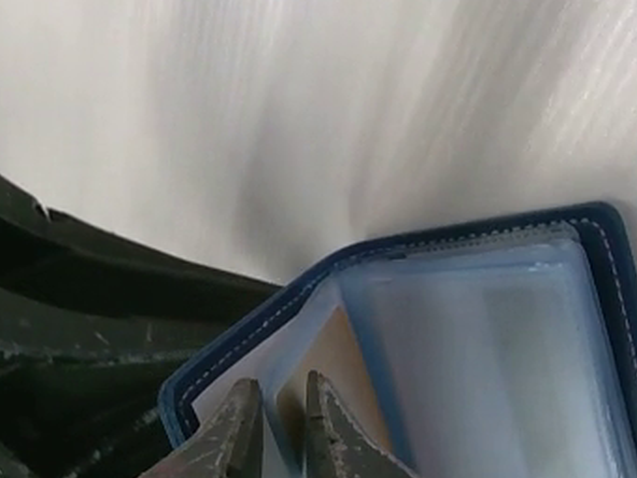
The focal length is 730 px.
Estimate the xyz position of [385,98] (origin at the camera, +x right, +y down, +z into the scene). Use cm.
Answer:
(1.6, -3.4, 18.4)

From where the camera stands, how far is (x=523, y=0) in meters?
0.153

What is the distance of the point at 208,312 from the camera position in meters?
0.209

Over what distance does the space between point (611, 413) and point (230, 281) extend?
10.7cm

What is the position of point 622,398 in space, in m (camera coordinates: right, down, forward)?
(0.065, 0.034, 0.156)

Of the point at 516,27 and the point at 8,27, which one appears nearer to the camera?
the point at 516,27

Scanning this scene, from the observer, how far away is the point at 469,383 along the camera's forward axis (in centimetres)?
17.1

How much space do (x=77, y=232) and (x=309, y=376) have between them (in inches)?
3.35

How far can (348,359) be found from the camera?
177mm

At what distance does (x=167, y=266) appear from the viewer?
0.203 m

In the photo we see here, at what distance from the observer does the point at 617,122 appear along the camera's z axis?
14.6cm

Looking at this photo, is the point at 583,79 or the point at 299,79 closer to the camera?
the point at 583,79

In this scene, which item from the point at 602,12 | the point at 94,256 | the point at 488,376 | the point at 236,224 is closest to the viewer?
the point at 602,12

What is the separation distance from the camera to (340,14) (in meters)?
0.186

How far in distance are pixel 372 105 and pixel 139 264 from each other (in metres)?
0.075

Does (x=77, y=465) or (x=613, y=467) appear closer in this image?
(x=613, y=467)

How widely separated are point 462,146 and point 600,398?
0.210ft

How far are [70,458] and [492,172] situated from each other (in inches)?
5.00

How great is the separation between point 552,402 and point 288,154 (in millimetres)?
100

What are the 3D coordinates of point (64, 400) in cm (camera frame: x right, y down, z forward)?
(-6.3, 4.0, 17.8)

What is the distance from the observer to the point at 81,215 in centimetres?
31.3

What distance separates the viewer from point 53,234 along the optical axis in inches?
7.42

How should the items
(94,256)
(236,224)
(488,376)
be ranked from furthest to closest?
(236,224) > (94,256) > (488,376)
